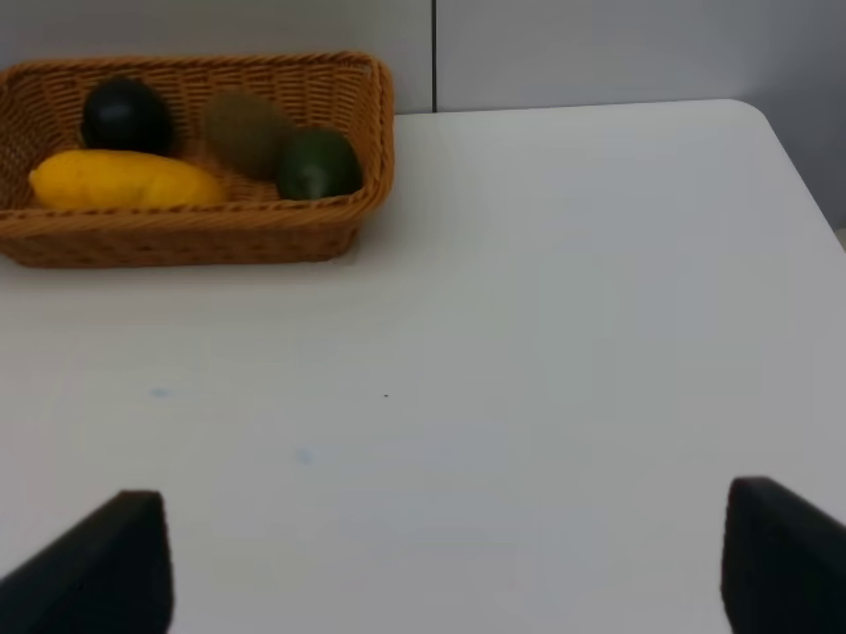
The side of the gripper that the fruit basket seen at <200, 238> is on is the left.
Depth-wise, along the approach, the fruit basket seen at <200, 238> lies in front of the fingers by 36.9 cm.
